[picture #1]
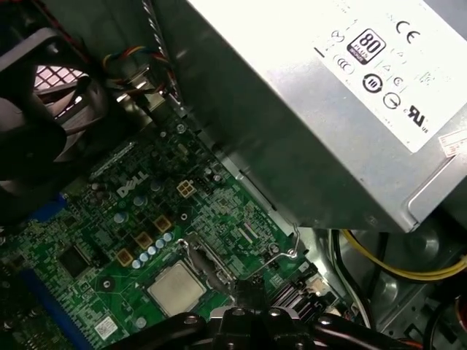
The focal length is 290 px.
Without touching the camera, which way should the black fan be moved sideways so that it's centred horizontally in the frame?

right

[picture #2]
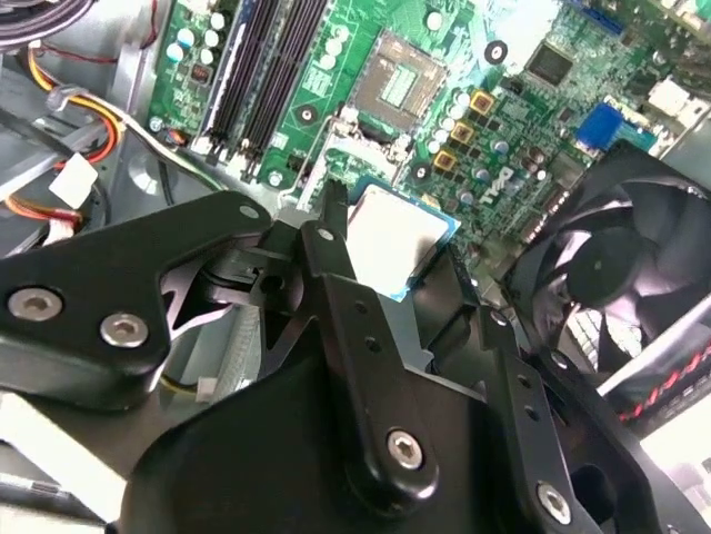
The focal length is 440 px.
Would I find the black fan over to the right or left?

right

